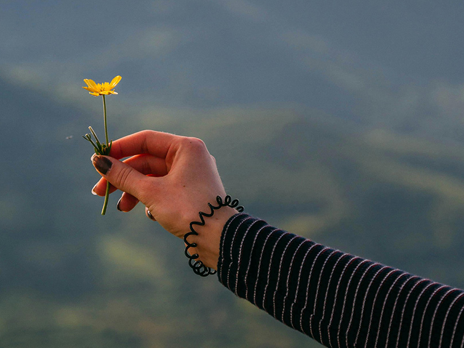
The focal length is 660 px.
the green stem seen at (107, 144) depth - 60 cm
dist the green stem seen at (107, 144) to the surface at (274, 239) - 18 cm
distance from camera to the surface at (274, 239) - 50 cm
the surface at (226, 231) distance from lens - 51 cm
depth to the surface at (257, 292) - 51 cm
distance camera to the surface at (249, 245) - 50 cm
